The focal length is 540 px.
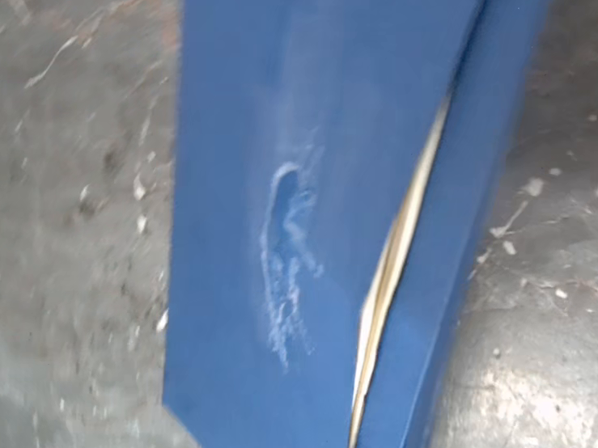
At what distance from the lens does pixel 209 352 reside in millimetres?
227

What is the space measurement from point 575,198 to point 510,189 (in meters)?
0.020

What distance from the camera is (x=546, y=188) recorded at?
6.19 inches

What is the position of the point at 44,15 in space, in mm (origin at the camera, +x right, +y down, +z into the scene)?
(-98, -79, 243)

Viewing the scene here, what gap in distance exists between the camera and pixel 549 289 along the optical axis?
16.2 centimetres

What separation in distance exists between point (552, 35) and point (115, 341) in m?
0.211

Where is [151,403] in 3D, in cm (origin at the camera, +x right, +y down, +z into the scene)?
(-5.9, 7.1, 25.4)

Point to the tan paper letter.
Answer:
(397, 241)

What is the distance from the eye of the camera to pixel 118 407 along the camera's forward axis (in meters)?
0.264

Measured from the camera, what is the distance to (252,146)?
0.194 m

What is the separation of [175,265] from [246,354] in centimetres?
4.6

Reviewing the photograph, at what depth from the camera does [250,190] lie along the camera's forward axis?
0.651ft

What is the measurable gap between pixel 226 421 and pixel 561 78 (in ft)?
0.566

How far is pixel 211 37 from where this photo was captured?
20.0cm

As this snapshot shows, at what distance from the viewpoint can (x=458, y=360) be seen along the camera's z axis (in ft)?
0.598

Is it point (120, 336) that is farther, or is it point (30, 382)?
point (30, 382)
